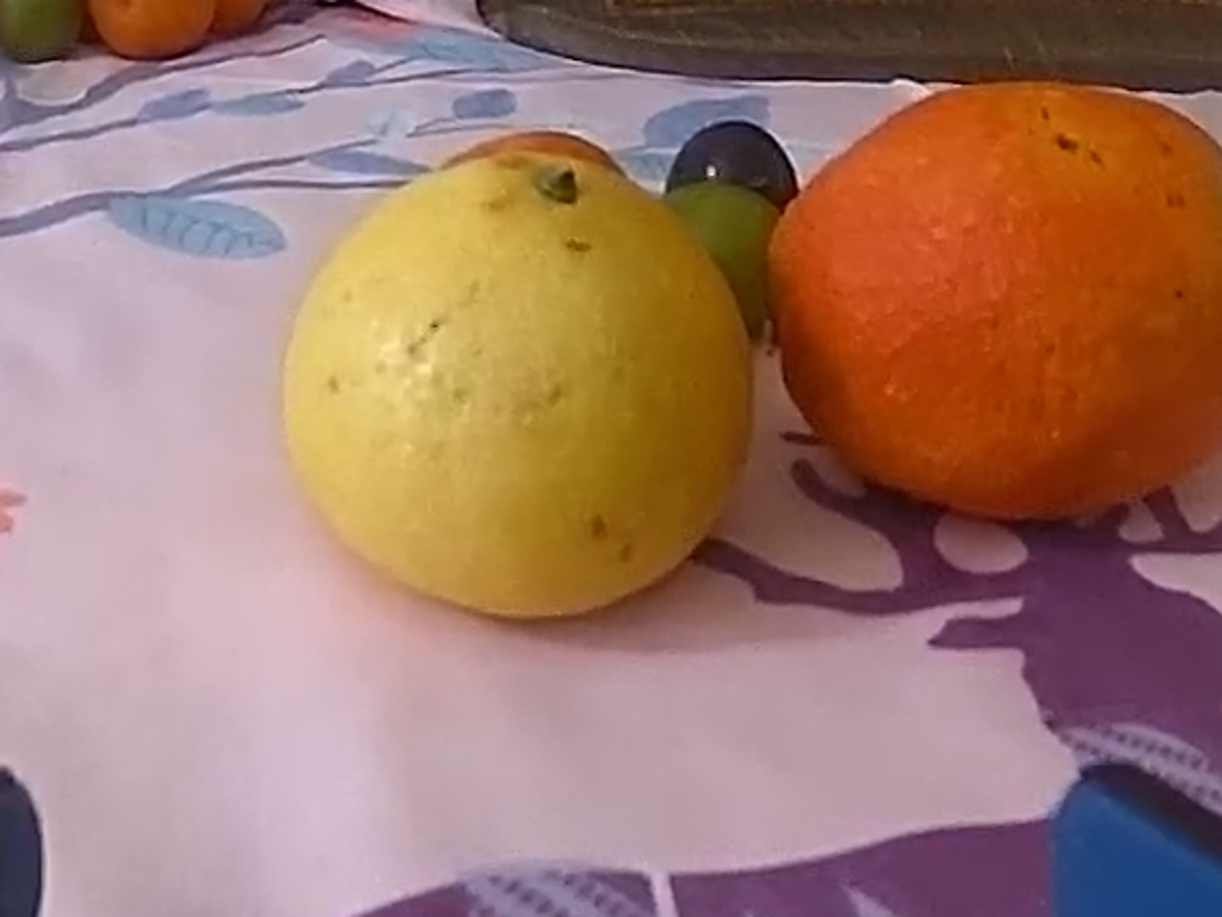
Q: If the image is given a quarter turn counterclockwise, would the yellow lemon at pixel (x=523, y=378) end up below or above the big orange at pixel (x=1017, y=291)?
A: below
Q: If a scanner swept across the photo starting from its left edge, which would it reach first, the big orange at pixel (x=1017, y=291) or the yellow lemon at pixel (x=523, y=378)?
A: the yellow lemon
